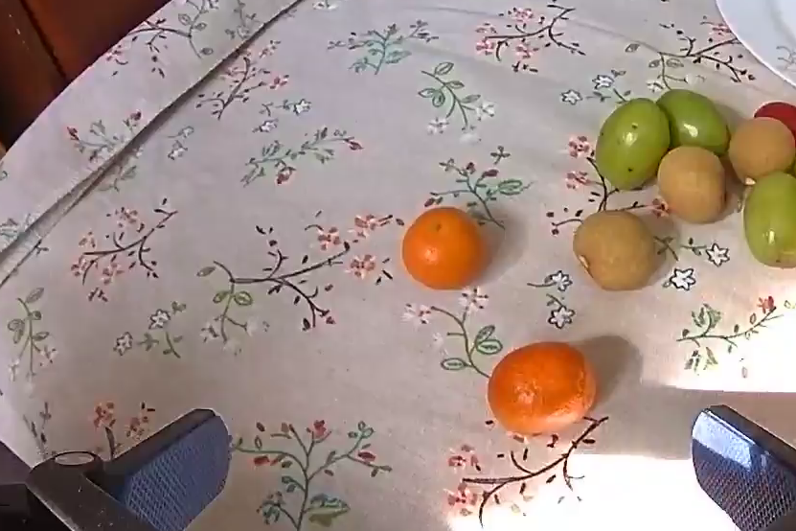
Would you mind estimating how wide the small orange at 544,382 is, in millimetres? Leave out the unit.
33
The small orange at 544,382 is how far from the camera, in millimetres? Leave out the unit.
210
